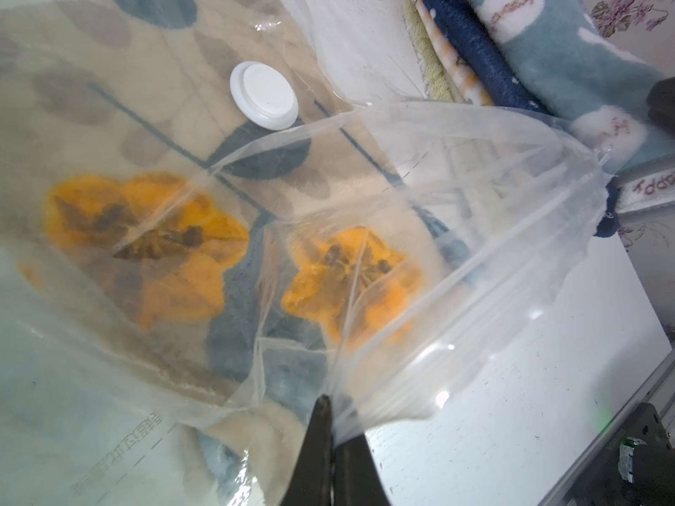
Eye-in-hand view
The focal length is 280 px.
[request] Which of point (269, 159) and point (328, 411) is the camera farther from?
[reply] Point (269, 159).
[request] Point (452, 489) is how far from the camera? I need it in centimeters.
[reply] About 24.5 cm.
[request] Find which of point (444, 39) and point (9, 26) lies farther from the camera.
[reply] Point (444, 39).
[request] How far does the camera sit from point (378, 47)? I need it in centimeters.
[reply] About 34.3 cm.
